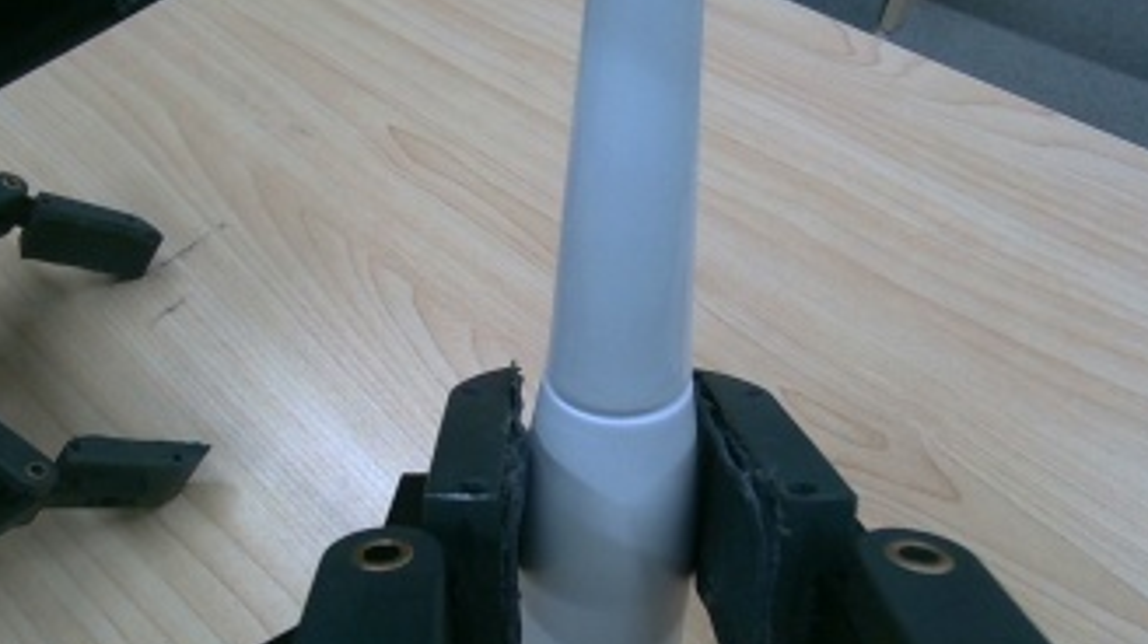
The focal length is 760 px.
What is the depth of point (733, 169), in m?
0.302
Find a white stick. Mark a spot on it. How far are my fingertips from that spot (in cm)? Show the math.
Where the fingertips would meet: at (597, 428), depth: about 11.2 cm
White stick: at (607, 551), depth: about 8.9 cm
Forward = object depth - fingertip depth = 8.9 - 11.2 = -2.3 cm
Right of the fingertips: about -0.1 cm
Down from the fingertips: about 1.3 cm
Straight-line distance = sqrt(forward^2 + right^2 + down^2) = sqrt((-2.3)^2 + (-0.1)^2 + 1.3^2) = 2.6 cm
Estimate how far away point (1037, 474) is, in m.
0.231
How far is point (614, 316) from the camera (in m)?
0.082
